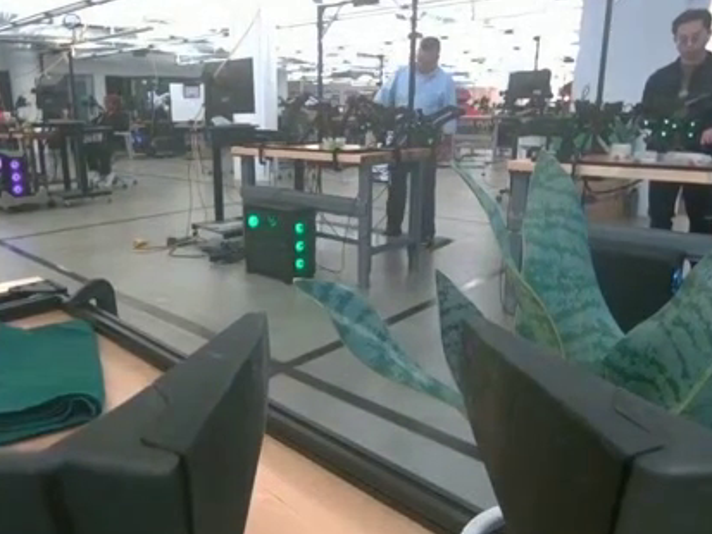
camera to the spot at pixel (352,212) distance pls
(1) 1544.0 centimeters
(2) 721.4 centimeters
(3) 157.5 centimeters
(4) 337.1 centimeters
(4) 337.1 centimeters
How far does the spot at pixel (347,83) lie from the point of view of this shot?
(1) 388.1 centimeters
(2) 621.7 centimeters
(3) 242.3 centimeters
(1) 388.1 centimeters
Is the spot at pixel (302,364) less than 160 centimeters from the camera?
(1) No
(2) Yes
(1) No
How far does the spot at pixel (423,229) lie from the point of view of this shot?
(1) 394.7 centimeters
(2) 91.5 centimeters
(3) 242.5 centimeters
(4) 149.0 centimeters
(1) 394.7 centimeters
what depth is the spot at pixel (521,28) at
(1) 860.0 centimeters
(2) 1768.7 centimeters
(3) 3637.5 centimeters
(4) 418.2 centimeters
(4) 418.2 centimeters
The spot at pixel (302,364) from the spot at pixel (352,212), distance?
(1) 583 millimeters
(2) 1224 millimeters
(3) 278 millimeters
(2) 1224 millimeters
